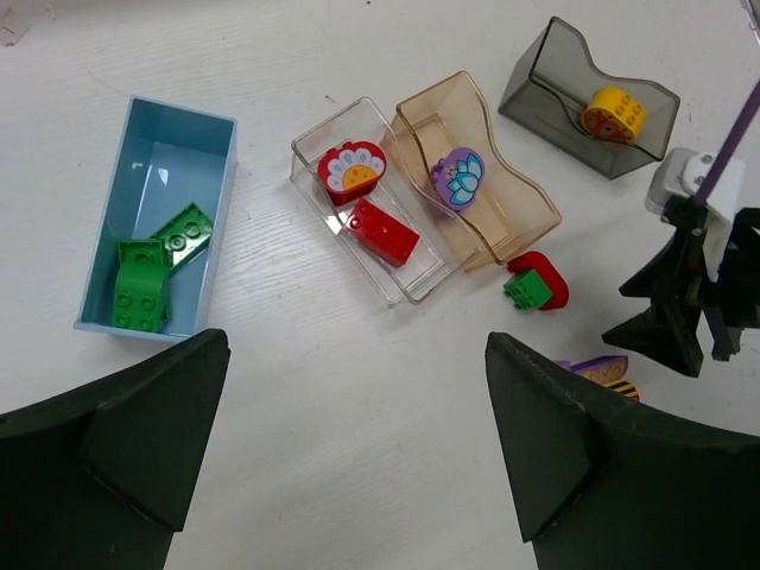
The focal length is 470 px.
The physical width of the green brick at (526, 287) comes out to 35mm.
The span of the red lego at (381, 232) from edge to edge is 34mm.
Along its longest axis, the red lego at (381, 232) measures 61mm.
